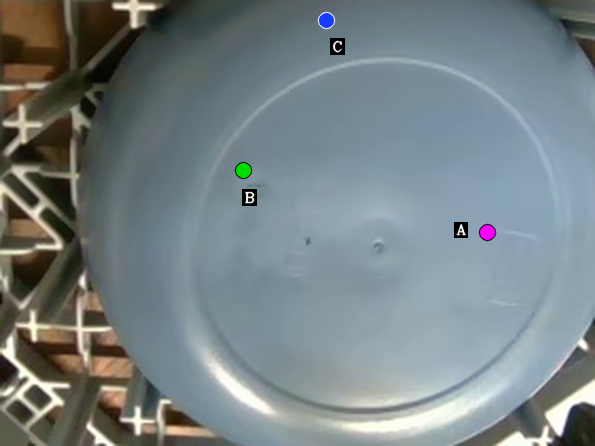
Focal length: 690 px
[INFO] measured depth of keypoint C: 20.6 centimeters
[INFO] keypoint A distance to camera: 22.6 centimeters
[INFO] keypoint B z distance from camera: 21.1 centimeters
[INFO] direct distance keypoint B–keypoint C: 5.1 centimeters
